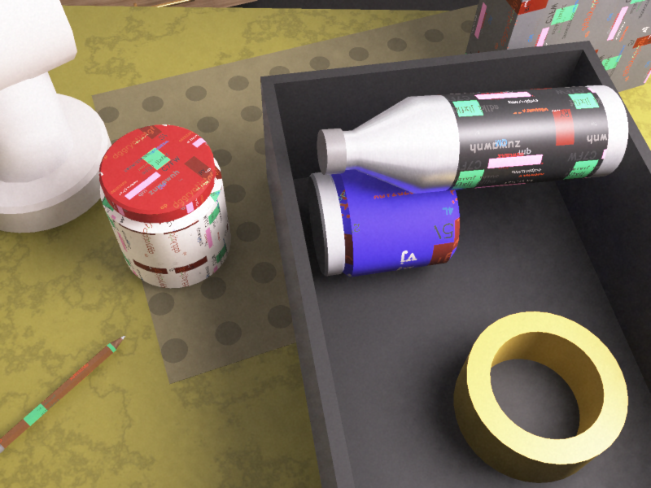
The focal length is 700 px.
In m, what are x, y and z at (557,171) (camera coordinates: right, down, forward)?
(0.160, -0.050, 0.482)

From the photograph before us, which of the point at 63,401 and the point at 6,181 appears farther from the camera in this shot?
the point at 6,181

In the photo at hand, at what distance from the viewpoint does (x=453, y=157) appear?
454mm

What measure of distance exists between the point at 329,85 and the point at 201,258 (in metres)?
0.162

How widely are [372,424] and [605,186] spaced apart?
0.255m

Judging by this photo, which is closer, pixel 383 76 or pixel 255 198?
pixel 383 76

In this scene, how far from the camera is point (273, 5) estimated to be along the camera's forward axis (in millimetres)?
1985

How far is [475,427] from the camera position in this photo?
18.41 inches

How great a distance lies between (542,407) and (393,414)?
10.9 cm

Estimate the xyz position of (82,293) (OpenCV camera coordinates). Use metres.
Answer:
(-0.192, 0.039, 0.552)

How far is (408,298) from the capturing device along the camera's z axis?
554 millimetres

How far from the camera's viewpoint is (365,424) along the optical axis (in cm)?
49.8

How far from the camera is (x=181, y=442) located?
1.611ft

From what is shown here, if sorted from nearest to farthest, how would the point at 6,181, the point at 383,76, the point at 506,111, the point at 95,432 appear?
the point at 506,111
the point at 95,432
the point at 383,76
the point at 6,181

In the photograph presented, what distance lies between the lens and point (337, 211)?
499mm

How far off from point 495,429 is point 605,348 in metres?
0.102

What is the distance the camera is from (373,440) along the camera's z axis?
0.492 m
